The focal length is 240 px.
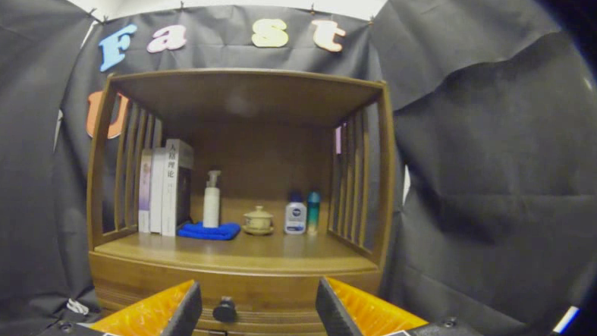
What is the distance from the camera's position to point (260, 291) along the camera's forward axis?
35.6cm

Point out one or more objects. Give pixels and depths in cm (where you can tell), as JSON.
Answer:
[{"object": "small lidded cup", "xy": [258, 220]}, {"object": "dark round knob", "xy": [224, 309], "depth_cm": 31.3}, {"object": "blue cloth", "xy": [208, 231]}, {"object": "wooden cabinet", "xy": [237, 266]}, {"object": "white pump bottle", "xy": [212, 199]}]

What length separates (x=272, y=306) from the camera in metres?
0.354

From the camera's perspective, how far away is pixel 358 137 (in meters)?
0.696

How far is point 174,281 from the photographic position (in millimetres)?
330

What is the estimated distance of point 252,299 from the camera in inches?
13.82

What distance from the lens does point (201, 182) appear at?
0.805m

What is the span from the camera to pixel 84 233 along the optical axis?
0.709 m

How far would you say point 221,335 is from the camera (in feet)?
1.055
